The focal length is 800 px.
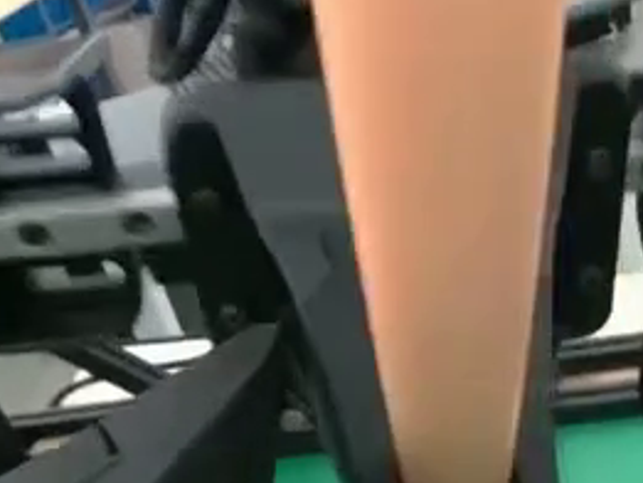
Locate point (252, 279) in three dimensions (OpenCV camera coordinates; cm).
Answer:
(-1.2, 0.7, 15.0)

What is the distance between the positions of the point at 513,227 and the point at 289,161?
6.9 cm

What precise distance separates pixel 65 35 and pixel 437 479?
3157 millimetres

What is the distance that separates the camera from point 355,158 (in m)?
0.066

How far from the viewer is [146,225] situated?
0.535 ft

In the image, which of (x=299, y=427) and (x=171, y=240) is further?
(x=299, y=427)

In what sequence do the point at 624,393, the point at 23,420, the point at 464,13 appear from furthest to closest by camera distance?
the point at 23,420
the point at 624,393
the point at 464,13

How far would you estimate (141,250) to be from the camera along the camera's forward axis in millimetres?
173

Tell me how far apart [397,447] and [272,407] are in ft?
0.065

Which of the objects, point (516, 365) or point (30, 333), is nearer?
point (516, 365)

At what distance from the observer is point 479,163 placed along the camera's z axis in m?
0.062

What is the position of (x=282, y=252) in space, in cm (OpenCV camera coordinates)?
(-0.6, 0.2, 12.0)

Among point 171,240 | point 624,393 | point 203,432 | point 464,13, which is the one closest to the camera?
point 464,13

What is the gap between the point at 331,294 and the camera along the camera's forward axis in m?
0.113

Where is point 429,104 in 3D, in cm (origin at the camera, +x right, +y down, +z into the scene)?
(0.8, -1.0, 6.0)

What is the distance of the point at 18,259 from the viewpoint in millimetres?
168

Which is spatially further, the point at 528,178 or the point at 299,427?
the point at 299,427

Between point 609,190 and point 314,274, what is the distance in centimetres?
6.1

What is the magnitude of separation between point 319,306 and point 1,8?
215.9 cm

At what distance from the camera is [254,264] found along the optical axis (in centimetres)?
14.8

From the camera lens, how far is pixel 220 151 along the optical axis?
0.449 ft

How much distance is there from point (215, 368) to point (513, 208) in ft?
0.130

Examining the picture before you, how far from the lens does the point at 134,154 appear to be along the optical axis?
16.9 cm
